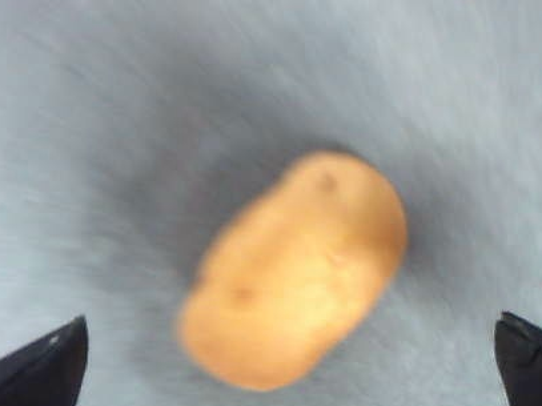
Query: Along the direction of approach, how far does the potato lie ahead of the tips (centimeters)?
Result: The potato: 7 centimeters.
